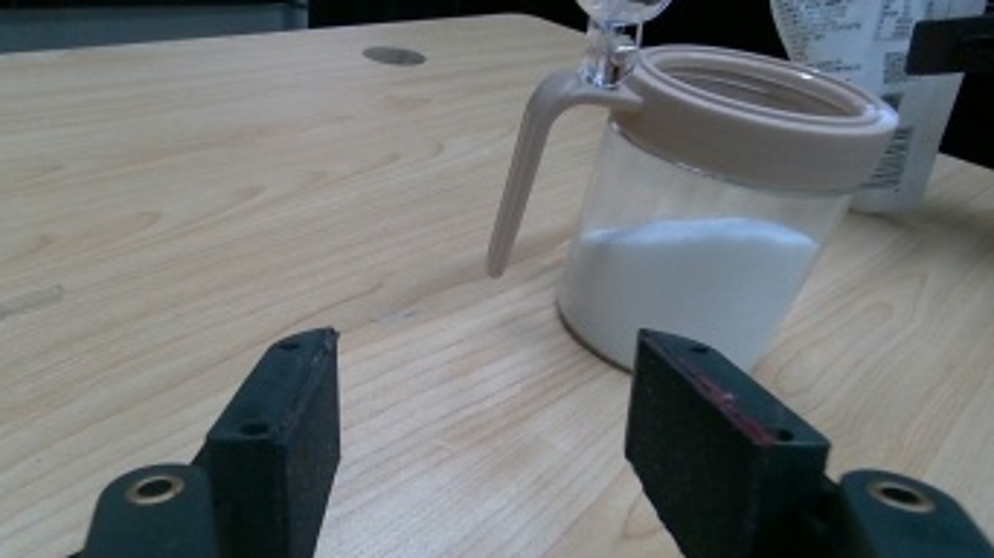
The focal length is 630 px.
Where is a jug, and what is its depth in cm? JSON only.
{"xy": [748, 138], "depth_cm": 16.4}
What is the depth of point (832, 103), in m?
0.196
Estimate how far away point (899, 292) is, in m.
0.290
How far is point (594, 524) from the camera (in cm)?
16.9
